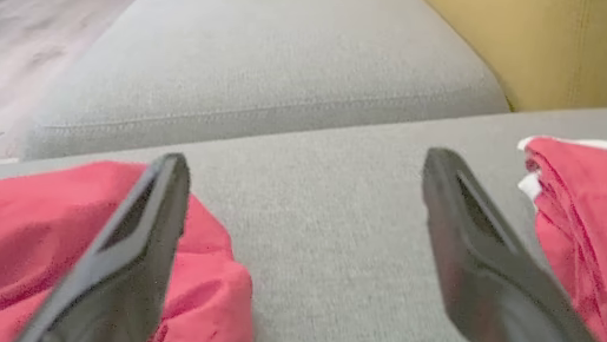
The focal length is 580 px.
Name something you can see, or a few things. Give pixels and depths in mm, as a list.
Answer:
- garment (15, 264): 217 mm

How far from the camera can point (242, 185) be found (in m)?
0.380

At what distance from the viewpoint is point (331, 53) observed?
26.55 inches

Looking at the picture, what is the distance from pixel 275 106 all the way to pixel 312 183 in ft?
0.833

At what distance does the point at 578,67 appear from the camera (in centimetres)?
58.5

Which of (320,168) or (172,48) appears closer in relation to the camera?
(320,168)

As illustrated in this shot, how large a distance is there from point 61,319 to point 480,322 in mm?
56

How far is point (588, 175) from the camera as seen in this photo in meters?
0.277

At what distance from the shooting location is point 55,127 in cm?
62.5

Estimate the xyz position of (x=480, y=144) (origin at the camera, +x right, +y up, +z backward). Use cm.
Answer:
(12.8, 2.0, -42.1)

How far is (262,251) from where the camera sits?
0.314 meters

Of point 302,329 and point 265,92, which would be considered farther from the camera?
point 265,92

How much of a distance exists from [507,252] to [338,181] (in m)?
0.294

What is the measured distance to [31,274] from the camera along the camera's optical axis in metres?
0.216

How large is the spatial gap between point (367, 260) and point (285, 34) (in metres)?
0.484

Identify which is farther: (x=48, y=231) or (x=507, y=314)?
(x=48, y=231)

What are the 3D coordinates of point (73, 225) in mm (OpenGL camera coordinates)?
(-87, -21, -222)

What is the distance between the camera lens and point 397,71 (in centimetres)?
64.2
